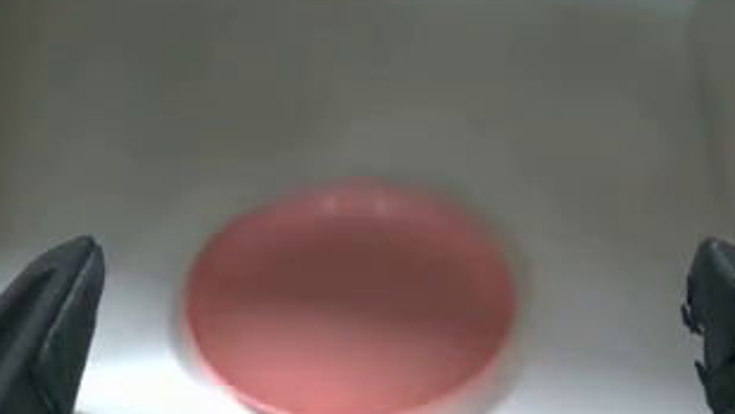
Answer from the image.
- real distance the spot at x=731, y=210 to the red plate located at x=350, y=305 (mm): 247
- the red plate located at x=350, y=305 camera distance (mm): 399
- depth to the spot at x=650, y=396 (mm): 373
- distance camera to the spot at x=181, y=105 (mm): 551
